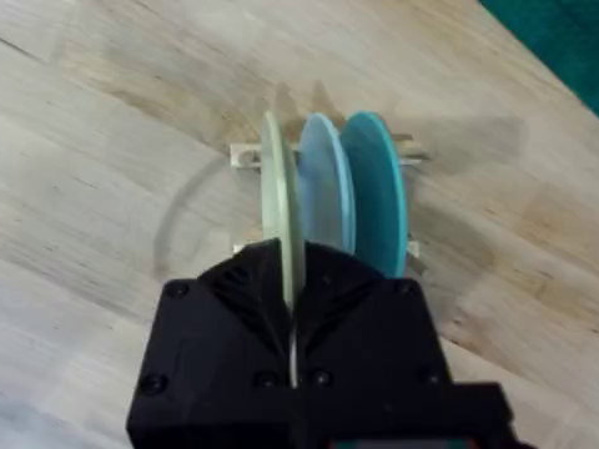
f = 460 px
Which object has the greater depth, the spot at pixel 513,91 or the deeper teal plate located at 378,187?
Answer:
spot at pixel 513,91
the camera and the dish rack located at 246,155 more than 5 inches apart?
Answer:
Yep.
The spot at pixel 14,193 — depth, in inches?
Answer:
12.1
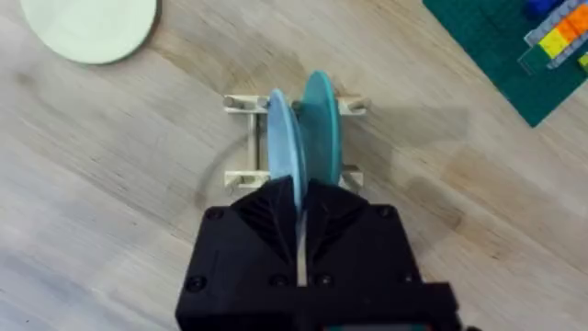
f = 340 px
the camera and the dish rack located at 241,103 more than 5 inches apart?
Answer:
Yep.
The pale yellow plate located at 89,28 — depth, in inches?
Answer:
11.6
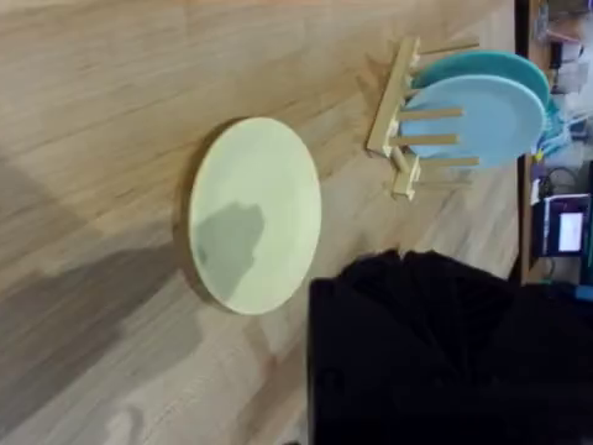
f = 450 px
the camera and the dish rack located at 403,114 more than 20 inches apart?
Answer:
Nope.
The pale yellow plate located at 256,213 — depth, in inches?
Answer:
10.3
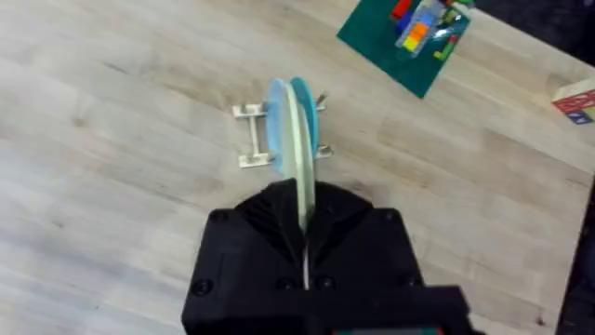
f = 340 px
the camera and the spot at pixel 15,273 more than 9 inches apart?
Answer:
Yep.
The spot at pixel 380,194 — depth, in inches?
Answer:
19.4
